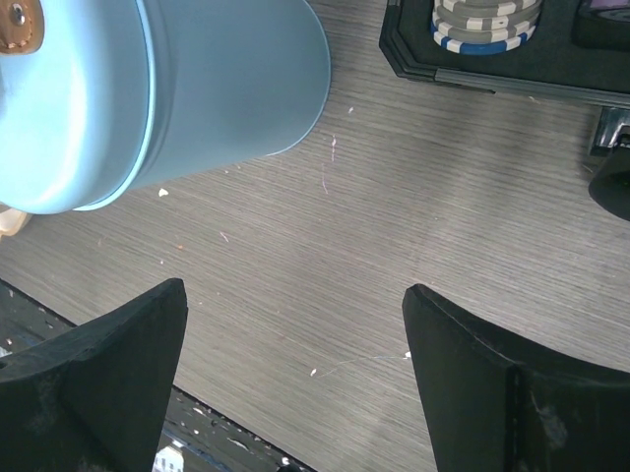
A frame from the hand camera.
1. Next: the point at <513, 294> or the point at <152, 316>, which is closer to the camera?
For the point at <513, 294> versus the point at <152, 316>, closer to the camera is the point at <152, 316>.
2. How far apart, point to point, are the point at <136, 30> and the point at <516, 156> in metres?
The straight-line distance between the point at <136, 30> and the point at <516, 156> is 0.188 meters.
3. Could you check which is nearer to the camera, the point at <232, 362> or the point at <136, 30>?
Of the two, the point at <232, 362> and the point at <136, 30>, the one nearest the camera is the point at <136, 30>.
